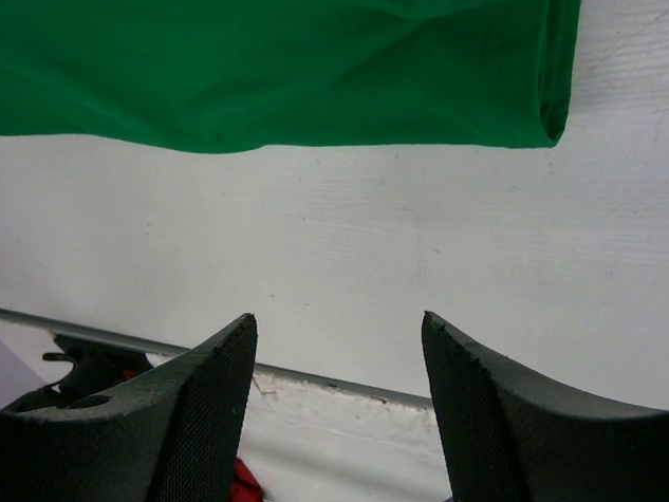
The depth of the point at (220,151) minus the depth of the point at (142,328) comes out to -23.9 centimetres.
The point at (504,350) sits 30.1 centimetres from the camera.
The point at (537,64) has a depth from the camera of 16.5 centimetres.
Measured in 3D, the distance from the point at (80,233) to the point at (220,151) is 23.0 centimetres.
